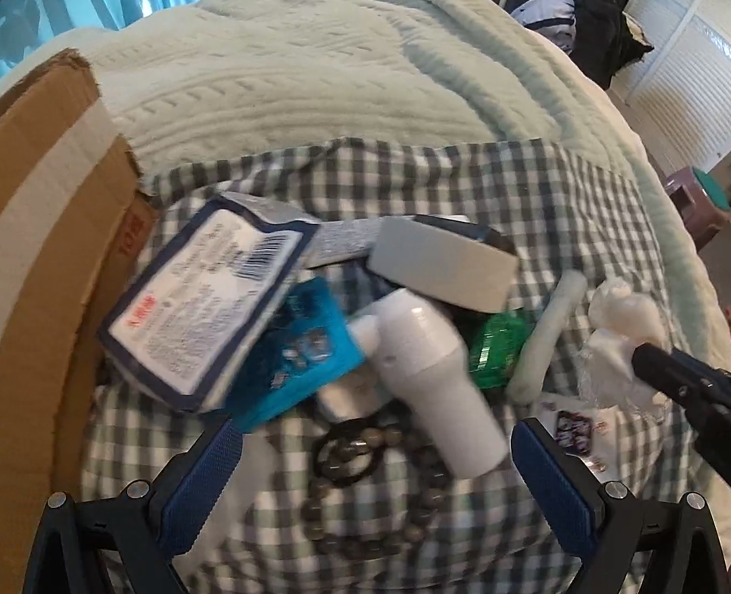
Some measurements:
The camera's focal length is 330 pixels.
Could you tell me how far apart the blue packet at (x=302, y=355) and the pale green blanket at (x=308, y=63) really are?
about 27.0 centimeters

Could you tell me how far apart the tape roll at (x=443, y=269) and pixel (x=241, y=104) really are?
about 20.5 centimeters

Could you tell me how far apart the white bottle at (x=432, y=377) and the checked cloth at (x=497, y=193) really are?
about 16.0 centimeters

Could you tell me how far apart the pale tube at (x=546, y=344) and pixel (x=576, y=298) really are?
about 5.5 centimeters

